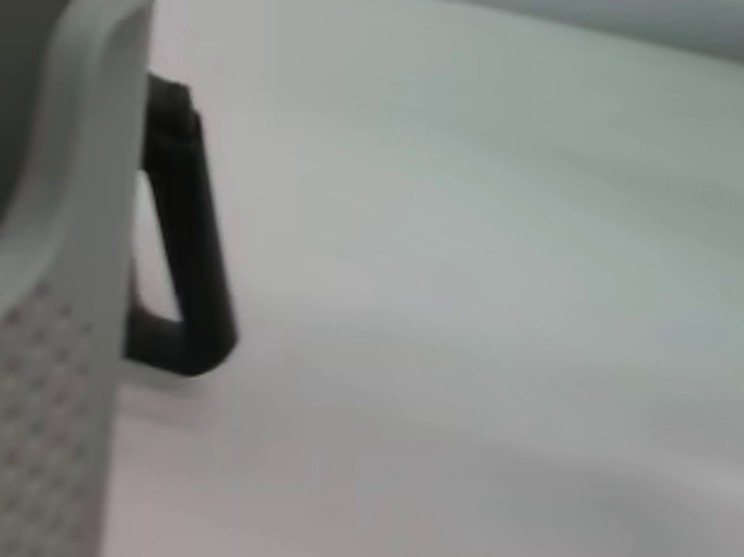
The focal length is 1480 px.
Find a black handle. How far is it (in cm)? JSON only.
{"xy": [188, 344], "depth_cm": 44.8}
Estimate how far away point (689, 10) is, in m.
0.861
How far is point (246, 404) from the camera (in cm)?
47.8
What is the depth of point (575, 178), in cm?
67.1
